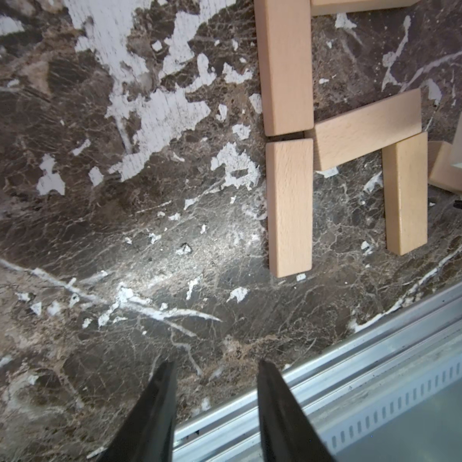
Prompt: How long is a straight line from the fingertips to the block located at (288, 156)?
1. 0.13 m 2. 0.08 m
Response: 1. 0.13 m

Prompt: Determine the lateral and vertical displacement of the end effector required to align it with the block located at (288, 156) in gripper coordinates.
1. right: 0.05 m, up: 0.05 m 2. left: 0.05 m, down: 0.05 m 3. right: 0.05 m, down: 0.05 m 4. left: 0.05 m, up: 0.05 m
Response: 1. right: 0.05 m, up: 0.05 m

